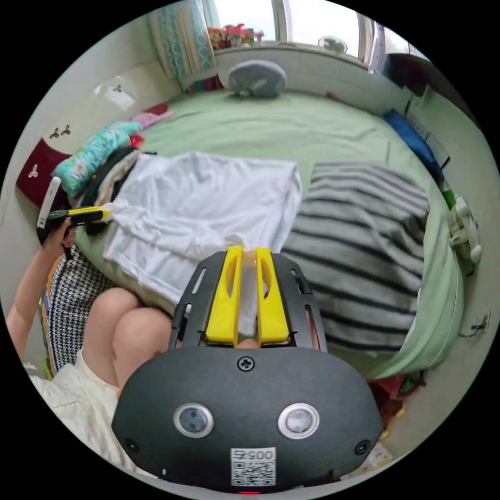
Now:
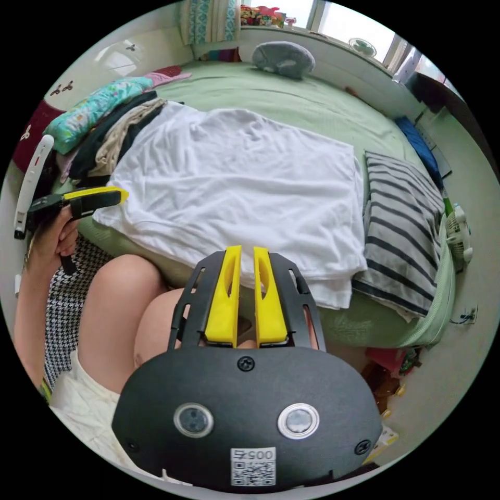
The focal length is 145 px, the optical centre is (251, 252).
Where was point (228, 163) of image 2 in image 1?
[176, 209]
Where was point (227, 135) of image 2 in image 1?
[181, 179]
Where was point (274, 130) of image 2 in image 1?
[219, 168]
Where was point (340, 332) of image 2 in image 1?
hidden
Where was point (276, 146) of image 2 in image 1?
[215, 184]
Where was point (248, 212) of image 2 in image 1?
[180, 251]
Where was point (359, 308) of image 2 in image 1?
hidden
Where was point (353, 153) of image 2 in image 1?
[298, 171]
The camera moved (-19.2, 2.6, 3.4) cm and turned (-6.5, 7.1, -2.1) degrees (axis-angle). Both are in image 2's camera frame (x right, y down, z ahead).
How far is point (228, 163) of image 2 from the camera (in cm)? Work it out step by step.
Same point in image 1: (176, 209)
Lens distortion: too large to triangulate
Estimated depth: about 27.7 cm
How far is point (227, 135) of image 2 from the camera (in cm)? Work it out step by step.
Same point in image 1: (181, 179)
Lens distortion: too large to triangulate
Estimated depth: about 29.6 cm
